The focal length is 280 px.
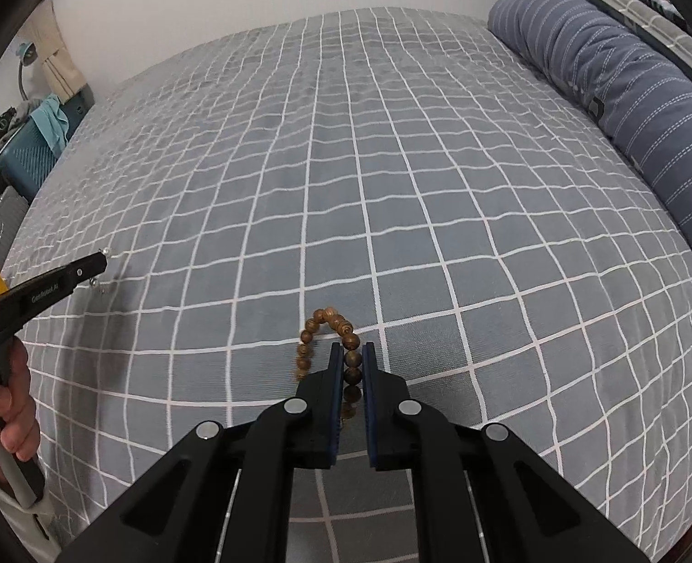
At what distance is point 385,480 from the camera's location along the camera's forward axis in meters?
0.124

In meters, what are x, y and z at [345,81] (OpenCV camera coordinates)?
(-0.004, -0.337, 0.388)

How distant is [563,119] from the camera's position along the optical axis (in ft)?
1.023

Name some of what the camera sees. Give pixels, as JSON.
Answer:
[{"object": "wooden bead bracelet", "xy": [325, 324]}]

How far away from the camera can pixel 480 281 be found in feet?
0.586

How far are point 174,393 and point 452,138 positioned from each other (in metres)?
0.364

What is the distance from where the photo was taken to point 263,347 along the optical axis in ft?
0.555

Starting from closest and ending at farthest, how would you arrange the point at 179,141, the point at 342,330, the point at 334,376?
the point at 334,376 < the point at 342,330 < the point at 179,141

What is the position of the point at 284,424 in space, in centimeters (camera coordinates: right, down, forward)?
(-1.7, 4.0, 7.0)

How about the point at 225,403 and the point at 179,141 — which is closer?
the point at 225,403

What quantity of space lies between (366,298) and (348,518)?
0.451 ft

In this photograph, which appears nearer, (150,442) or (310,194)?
(150,442)

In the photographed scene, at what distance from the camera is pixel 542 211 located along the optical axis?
209 mm

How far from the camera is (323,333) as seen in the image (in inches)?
6.69

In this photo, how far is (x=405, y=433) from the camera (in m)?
0.071

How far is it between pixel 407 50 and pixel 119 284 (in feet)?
2.263

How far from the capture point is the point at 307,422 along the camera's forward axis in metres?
0.075

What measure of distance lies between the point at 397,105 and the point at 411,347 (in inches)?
13.08
